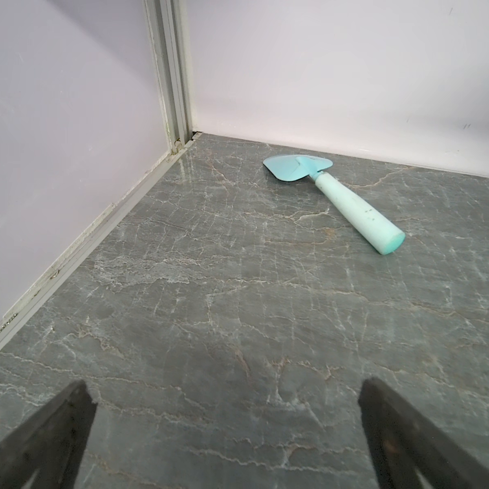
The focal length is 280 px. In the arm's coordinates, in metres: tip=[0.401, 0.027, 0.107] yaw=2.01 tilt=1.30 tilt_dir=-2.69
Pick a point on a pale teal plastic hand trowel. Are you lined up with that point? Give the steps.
Pale teal plastic hand trowel: pixel (333, 199)
Where the gripper would land if it went straight down: (225, 463)
Gap right in the image ≈ 0.118 m
Gap up in the image ≈ 0.206 m
Image right, in the arm's axes = (cos(yaw), sin(yaw)) = (cos(2.01), sin(2.01)) = (-0.425, 0.905)
Image up, in the arm's axes = (-sin(yaw), cos(yaw)) = (-0.905, -0.425)
Move = gap right × image right + gap up × image up = 0.118 × (-0.425, 0.905) + 0.206 × (-0.905, -0.425) = (-0.237, 0.019) m
New position = tip + move = (0.401, 0.027) + (-0.237, 0.019) = (0.164, 0.046) m
Distance to move = √((-0.237)² + 0.019²) = 0.238 m
Lined up (within 0.02 m)? 0.238 ≥ 0.02, so no
